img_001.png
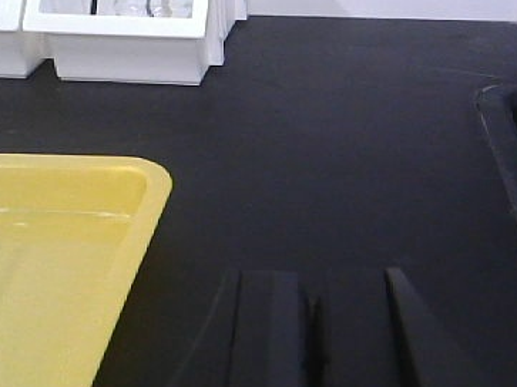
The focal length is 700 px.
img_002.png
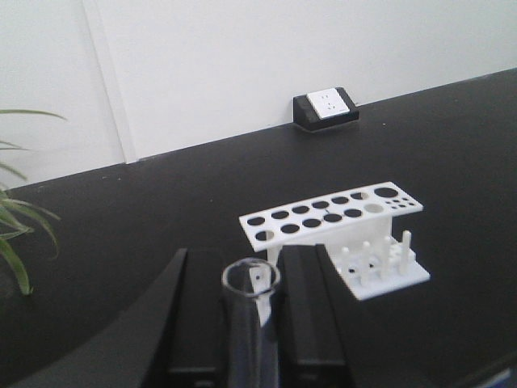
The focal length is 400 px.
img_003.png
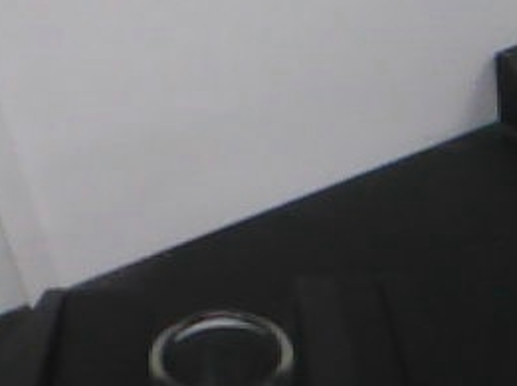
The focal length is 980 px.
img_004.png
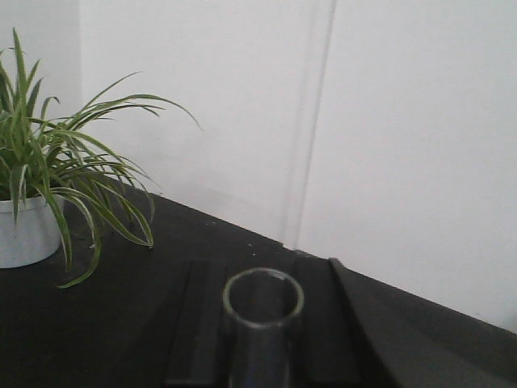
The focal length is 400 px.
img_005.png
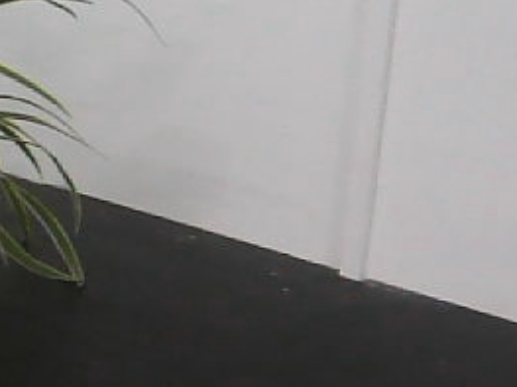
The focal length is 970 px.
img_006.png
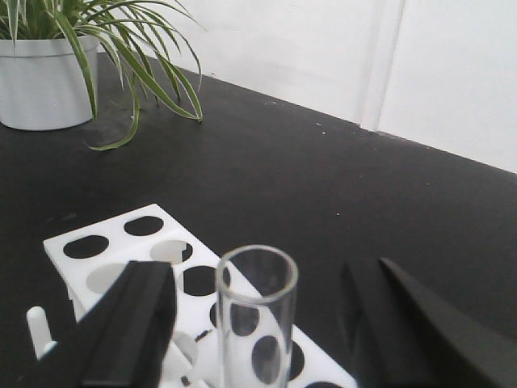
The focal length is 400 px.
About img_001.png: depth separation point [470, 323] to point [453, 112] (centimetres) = 20.7
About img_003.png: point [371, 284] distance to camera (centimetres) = 12.3
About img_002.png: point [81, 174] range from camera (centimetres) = 89.4
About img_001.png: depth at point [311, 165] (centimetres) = 50.3
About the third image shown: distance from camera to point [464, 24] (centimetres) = 84.8
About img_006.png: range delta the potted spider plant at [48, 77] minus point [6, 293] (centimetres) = 23.6
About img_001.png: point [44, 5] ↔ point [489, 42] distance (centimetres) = 43.2
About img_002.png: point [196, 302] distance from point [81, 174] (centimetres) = 87.6
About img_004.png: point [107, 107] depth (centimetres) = 72.3
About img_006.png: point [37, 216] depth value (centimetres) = 40.7
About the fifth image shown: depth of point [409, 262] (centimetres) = 101.2
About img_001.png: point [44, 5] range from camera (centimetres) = 60.6
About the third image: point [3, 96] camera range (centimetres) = 71.6
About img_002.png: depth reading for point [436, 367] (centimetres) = 40.6
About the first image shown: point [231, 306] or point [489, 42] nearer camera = point [231, 306]
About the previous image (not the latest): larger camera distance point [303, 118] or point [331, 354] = point [303, 118]
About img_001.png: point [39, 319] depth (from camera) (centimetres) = 37.5
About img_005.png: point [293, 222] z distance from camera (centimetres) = 107.2
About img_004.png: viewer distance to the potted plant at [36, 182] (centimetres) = 64.7
